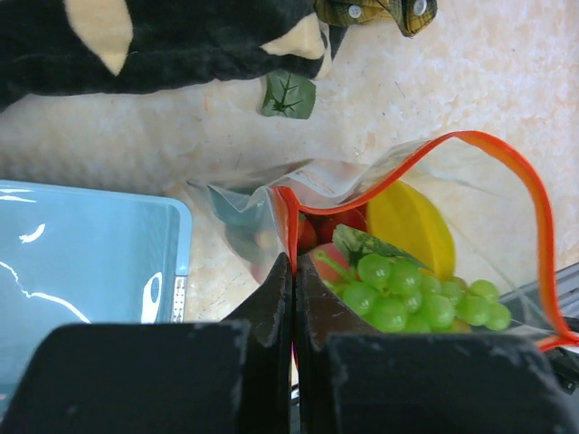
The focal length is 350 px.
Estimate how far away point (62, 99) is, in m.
0.33
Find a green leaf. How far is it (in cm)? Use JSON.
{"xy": [290, 94], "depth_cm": 39.5}
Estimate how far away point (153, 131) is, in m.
0.36
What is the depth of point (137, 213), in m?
0.36
